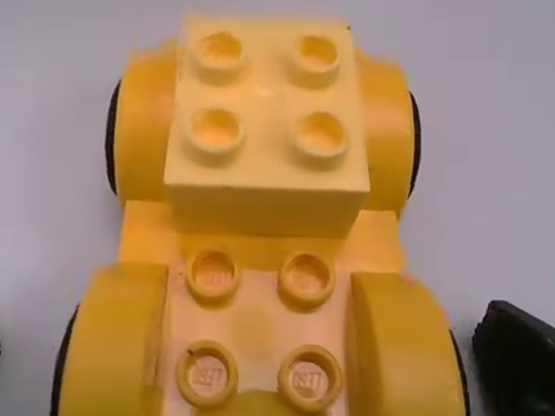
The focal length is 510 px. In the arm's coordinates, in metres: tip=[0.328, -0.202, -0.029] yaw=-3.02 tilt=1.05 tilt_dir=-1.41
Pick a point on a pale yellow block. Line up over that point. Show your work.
Pale yellow block: at (266, 129)
Going straight down, the gripper lands at: (233, 331)
Gap right in the picture ≈ 0.008 m
Gap up in the picture ≈ 0.024 m
Picture right, in the arm's axes = (cos(yaw), sin(yaw)) = (cos(-3.02), sin(-3.02)) = (-0.993, -0.121)
Picture up, in the arm's axes = (-sin(yaw), cos(yaw)) = (0.121, -0.993)
Move = gap right × picture right + gap up × picture up = 0.008 × (-0.993, -0.121) + 0.024 × (0.121, -0.993) = (-0.005, -0.025) m
Goal = tip + move = (0.328, -0.202) + (-0.005, -0.025) = (0.323, -0.227) m
Length of the move = √((-0.005)² + (-0.025)²) = 0.025 m
Lined up already (within 0.02 m)? 0.025 ≥ 0.02, so no
